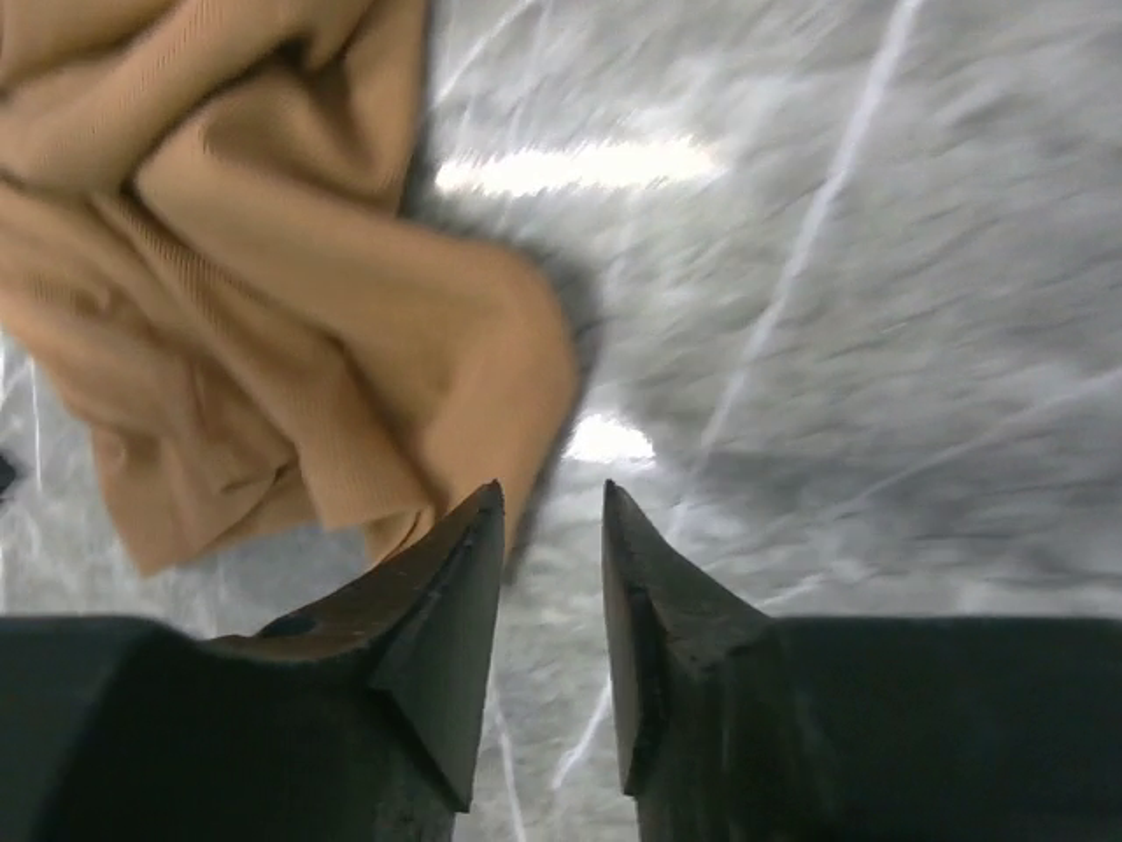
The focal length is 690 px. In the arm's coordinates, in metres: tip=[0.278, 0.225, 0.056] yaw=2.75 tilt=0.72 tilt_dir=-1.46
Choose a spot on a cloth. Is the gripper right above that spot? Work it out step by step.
Cloth: at (277, 355)
Where the gripper would land: (621, 446)
Error right in the picture ~ -0.099 m
Error up in the picture ~ 0.022 m
Picture right, in the arm's axes = (cos(yaw), sin(yaw)) = (cos(2.75), sin(2.75)) = (-0.924, 0.382)
Picture up, in the arm's axes = (-sin(yaw), cos(yaw)) = (-0.382, -0.924)
Move = error right * picture right + error up * picture up = -0.099 * (-0.924, 0.382) + 0.022 * (-0.382, -0.924) = (0.083, -0.058) m
New position = tip + move = (0.278, 0.225) + (0.083, -0.058) = (0.361, 0.167) m
Distance to move = sqrt(0.083**2 + (-0.058)**2) = 0.101 m
Lined up (within 0.02 m)? 0.101 >= 0.02, so no
